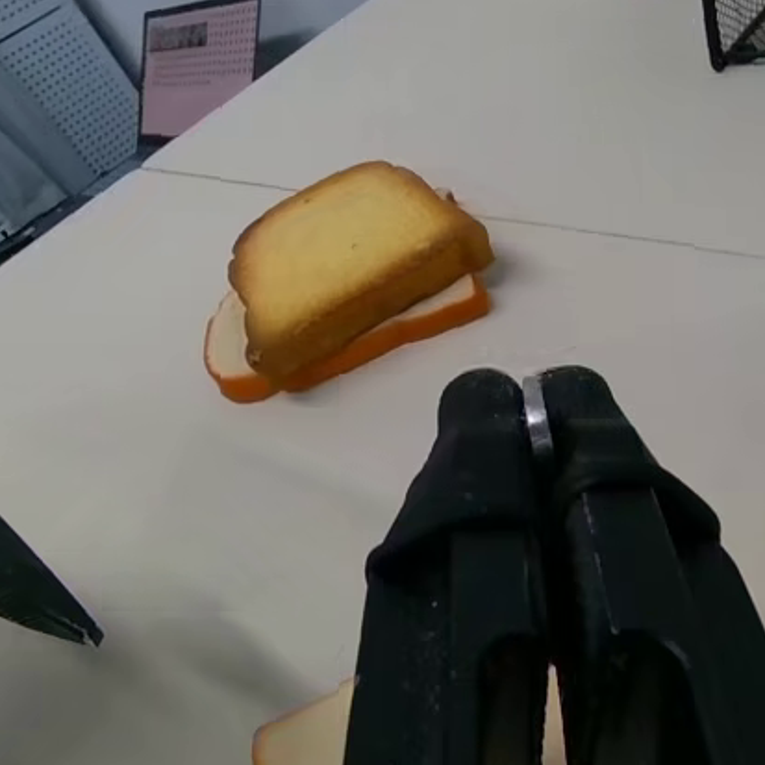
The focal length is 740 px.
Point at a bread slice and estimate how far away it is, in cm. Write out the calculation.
Position in the image: (365, 243)
Edges: (247, 313), (443, 200)
Size in pixels = √((443 − 247)² + (313 − 200)²) = 226 px
Real size ≈ 10.3 cm
Distance from the camera = focal length × real size ÷ size in pixels = 740 × 10.3 ÷ 226 = 33.7 cm
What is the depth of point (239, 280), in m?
0.354
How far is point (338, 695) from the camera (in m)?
0.196
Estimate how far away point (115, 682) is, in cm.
24.0
